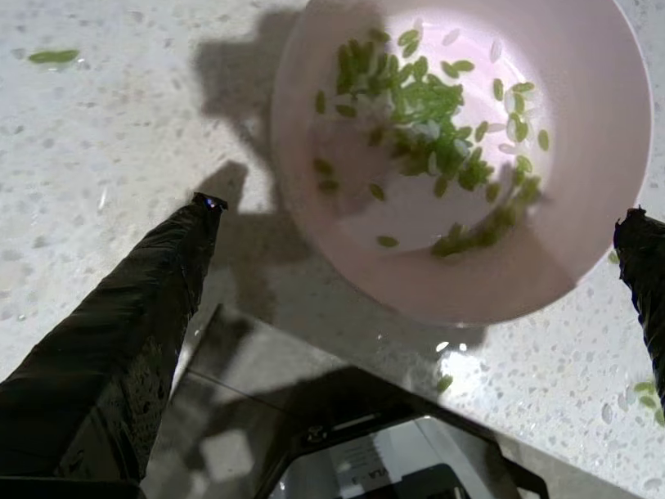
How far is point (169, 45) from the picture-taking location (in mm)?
203

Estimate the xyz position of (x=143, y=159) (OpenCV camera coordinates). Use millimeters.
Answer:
(-70, -34, 204)

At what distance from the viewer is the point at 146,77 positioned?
0.664 feet

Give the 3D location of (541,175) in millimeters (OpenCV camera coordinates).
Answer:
(89, -31, 219)

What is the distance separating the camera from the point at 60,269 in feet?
0.664

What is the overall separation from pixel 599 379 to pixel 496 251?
0.087 metres

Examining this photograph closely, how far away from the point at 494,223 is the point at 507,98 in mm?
52

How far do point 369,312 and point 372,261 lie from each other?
0.081ft

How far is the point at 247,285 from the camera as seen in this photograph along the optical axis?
0.703ft

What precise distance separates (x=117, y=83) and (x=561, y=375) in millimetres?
223

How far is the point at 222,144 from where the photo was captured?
0.208m

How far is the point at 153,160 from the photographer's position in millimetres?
205

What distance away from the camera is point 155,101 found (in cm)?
20.3

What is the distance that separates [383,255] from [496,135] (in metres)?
0.069

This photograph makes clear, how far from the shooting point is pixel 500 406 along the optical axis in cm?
23.5

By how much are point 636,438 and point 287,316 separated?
0.181 m

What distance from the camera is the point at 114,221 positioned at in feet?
0.670

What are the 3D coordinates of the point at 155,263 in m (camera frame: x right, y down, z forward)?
(-0.040, 0.003, 0.122)
